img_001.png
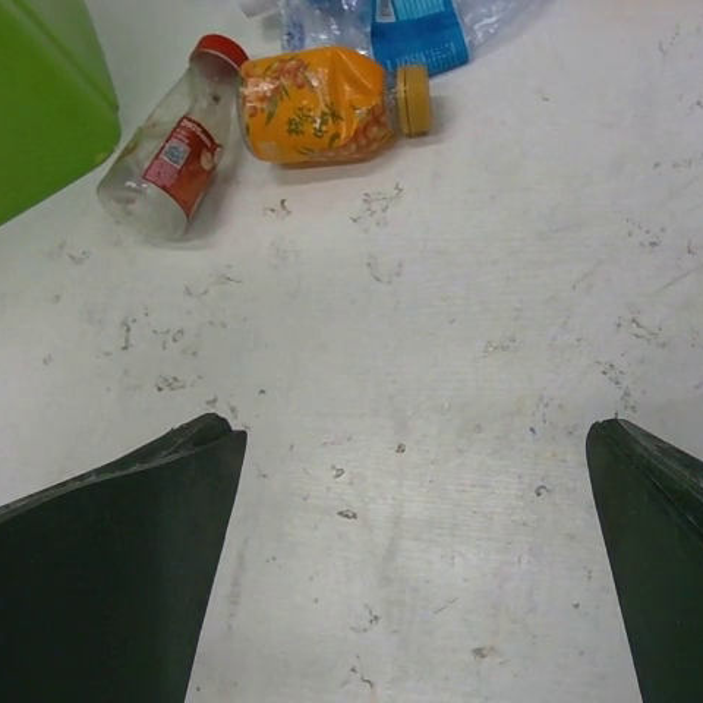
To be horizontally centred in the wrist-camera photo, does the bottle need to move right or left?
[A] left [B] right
B
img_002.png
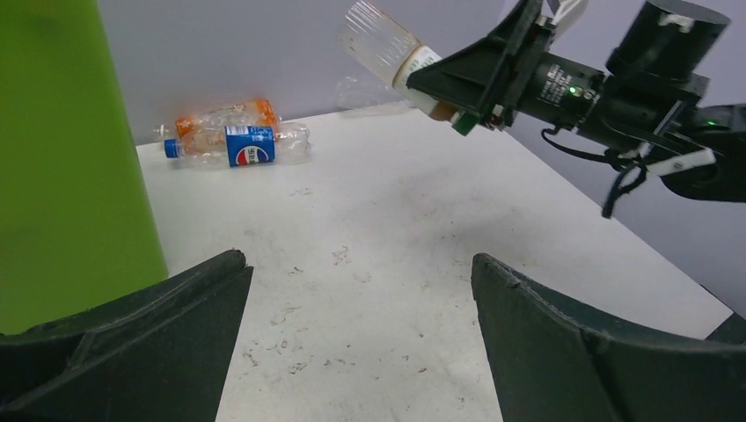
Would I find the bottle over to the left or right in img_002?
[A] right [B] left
B
